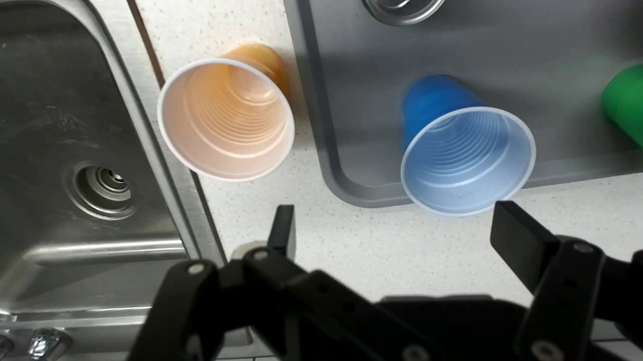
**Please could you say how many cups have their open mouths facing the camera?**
There are two cups with their open mouths facing the camera.

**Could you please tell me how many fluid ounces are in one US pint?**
16 US fluid ounces.

**Depth to the point at (117,229), please. [cm]**
62.4 cm

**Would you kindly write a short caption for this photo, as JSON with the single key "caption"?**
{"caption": "An orange cup and a blue cup lie near a metal sink and a grey tray, seen above black gripper fingers."}

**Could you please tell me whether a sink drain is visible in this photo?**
Yes, it is visible.

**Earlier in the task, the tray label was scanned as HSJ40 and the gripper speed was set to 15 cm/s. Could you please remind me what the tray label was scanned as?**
The tray label was scanned as HSJ40.

**Which is closer to the camera if you compare the point at (509,281) and the blue cup seen at (467,145)?**
the blue cup seen at (467,145)

**What's the depth of the point at (4,118) in this frame, in cm?**
52.0 cm

**Please give distance of the blue cup seen at (467,145) from the orange cup seen at (226,113). [cm]**
21.9 cm

